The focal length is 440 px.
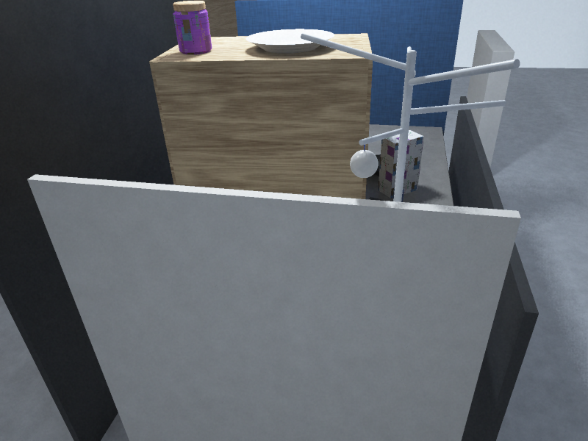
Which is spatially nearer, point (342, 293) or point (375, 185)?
point (342, 293)

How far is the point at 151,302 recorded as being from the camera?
882mm

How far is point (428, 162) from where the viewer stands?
145.1 cm

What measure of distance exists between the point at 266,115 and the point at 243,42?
239 mm

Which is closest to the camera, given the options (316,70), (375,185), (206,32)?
(316,70)

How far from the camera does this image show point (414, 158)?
1.228 m

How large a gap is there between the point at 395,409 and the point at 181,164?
71.0cm

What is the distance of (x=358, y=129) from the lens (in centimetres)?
96.2

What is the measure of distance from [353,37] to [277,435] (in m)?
0.959

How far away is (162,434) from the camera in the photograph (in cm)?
113.9

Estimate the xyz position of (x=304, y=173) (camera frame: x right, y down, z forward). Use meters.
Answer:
(0.025, -0.110, 1.029)

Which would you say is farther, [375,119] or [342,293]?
[375,119]

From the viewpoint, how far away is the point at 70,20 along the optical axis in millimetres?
1086

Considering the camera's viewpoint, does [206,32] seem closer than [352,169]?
No

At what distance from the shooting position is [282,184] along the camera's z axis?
105.1 cm

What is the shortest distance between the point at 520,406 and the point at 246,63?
1.313m

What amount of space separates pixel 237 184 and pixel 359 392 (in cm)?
53.2

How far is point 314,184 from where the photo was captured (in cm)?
104.3

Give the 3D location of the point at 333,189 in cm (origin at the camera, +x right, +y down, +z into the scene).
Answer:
(9.2, -7.3, 104.4)

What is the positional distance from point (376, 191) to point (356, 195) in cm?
26.9

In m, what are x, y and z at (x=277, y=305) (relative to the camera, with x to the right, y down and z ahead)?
(-0.030, 0.154, 0.809)

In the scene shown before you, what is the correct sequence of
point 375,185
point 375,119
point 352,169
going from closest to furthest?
point 352,169 < point 375,185 < point 375,119

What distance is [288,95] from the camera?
938mm
